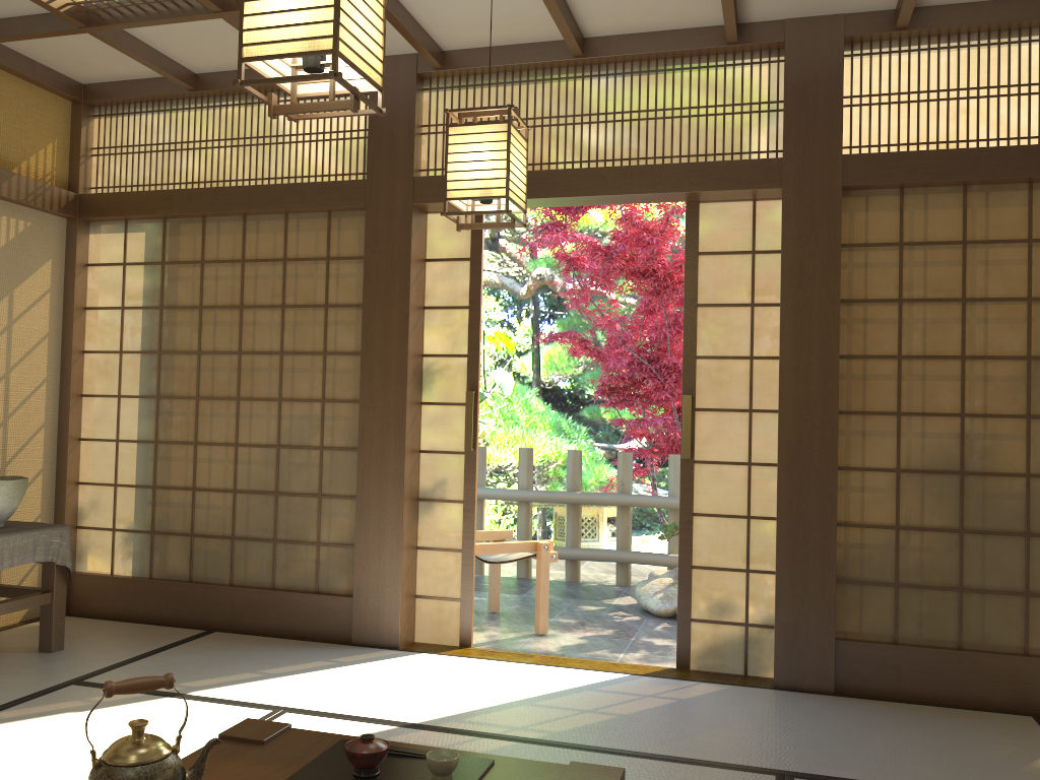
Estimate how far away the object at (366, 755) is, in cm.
203.2
